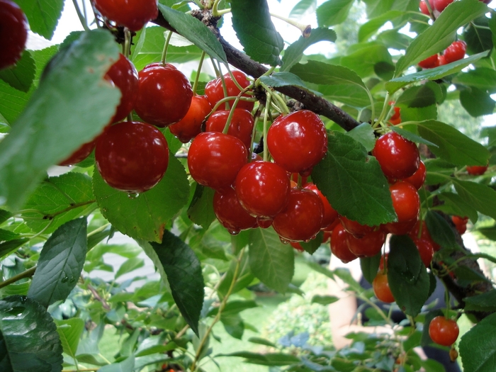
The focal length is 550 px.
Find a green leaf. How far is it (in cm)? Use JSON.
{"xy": [182, 276], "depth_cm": 22.6}
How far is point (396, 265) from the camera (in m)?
0.27
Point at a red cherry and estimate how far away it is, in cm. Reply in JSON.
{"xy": [132, 156], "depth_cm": 15.6}
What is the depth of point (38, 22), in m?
0.17
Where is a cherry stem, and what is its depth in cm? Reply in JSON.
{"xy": [266, 124], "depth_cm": 20.0}
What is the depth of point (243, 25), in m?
0.19
